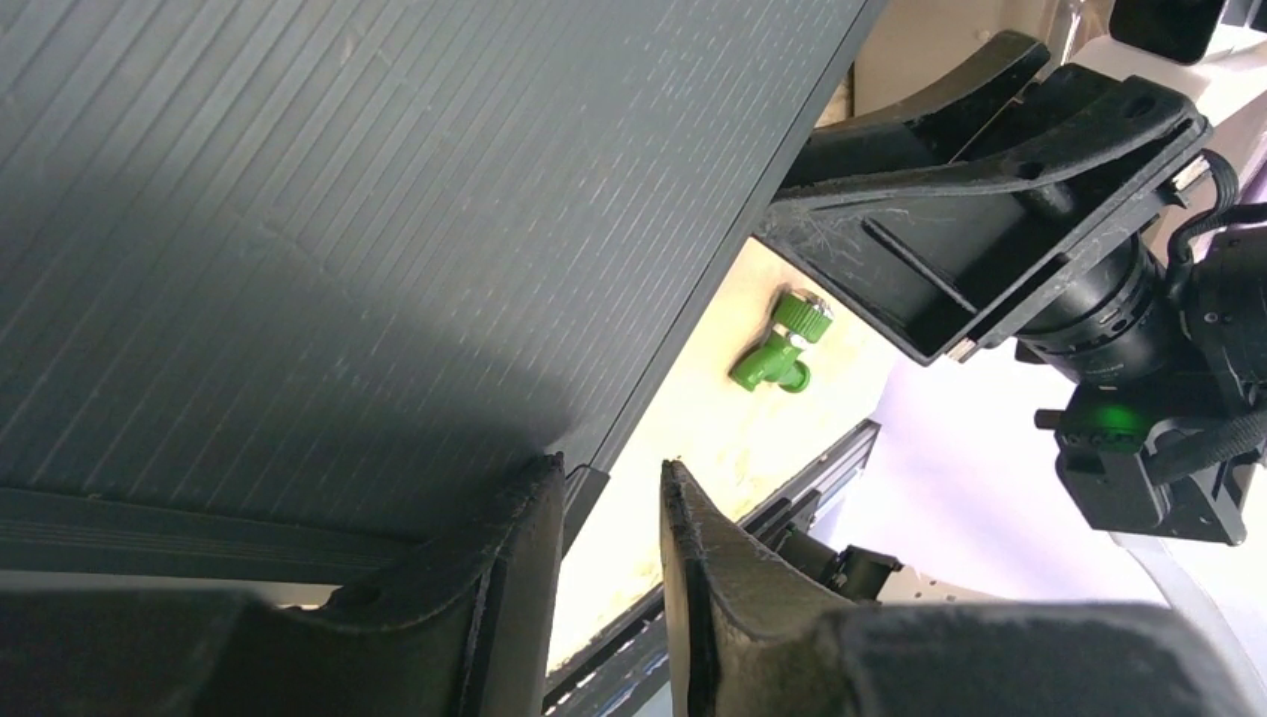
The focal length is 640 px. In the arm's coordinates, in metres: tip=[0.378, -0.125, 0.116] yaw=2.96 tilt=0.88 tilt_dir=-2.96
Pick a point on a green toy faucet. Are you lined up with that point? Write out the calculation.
Green toy faucet: at (771, 365)
Going straight down, the gripper lands at: (576, 449)
Offset right in the image ≈ 0.273 m
Offset up in the image ≈ -0.144 m, ignoring height (the point only appears above the landing spot because of the viewpoint)
Image right, in the arm's axes = (cos(yaw), sin(yaw)) = (cos(2.96), sin(2.96)) = (-0.984, 0.181)
Image up, in the arm's axes = (-sin(yaw), cos(yaw)) = (-0.181, -0.984)
Move = offset right * image right + offset up * image up = 0.273 * (-0.984, 0.181) + (-0.144) * (-0.181, -0.984) = (-0.243, 0.191) m
New position = tip + move = (0.378, -0.125) + (-0.243, 0.191) = (0.135, 0.066) m
Distance to move = sqrt((-0.243)^2 + 0.191^2) = 0.309 m
Lined up (within 0.02 m)? 0.309 >= 0.02, so no
